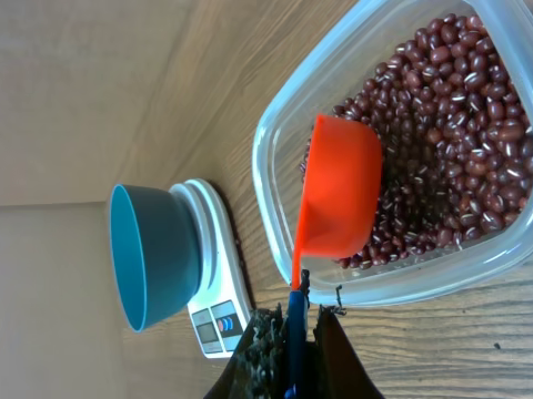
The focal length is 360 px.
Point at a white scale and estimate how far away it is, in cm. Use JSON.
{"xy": [217, 306], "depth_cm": 41.6}
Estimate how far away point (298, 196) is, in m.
0.225
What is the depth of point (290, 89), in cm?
18.7
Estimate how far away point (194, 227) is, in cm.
39.4
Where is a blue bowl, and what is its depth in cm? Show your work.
Pixel: (152, 232)
Endpoints: (143, 187), (167, 316)
Size in pixels = √((167 - 143)² + (316 - 187)²) = 131 px
Real size ≈ 13.8 cm
Depth = focal length × real size / size in pixels = 360 × 13.8 / 131 = 37.9 cm
